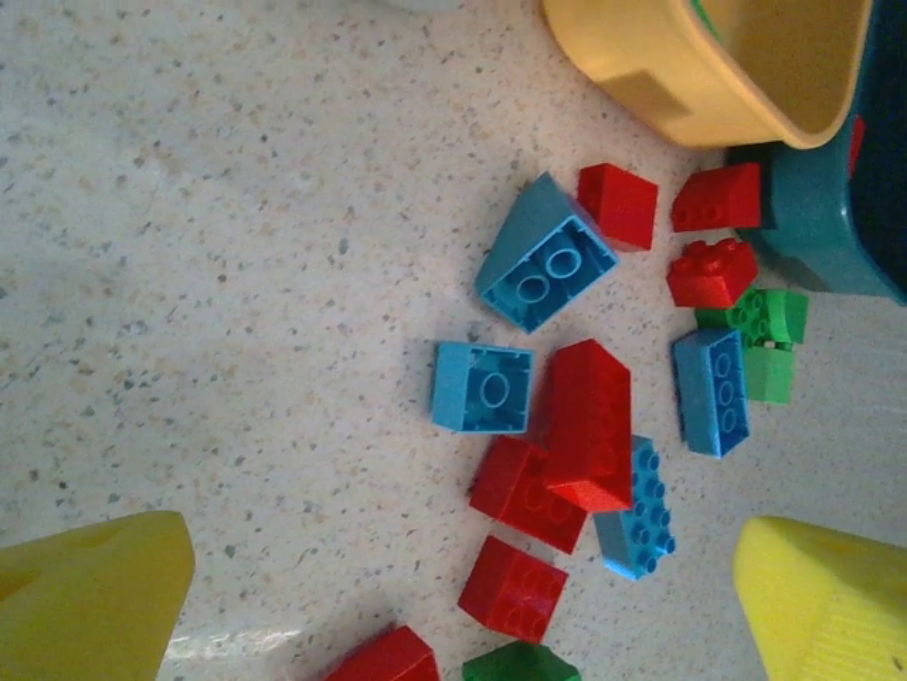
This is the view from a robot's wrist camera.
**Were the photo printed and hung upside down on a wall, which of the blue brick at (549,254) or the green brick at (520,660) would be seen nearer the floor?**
the blue brick

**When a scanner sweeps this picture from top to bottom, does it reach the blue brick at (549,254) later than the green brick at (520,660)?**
no

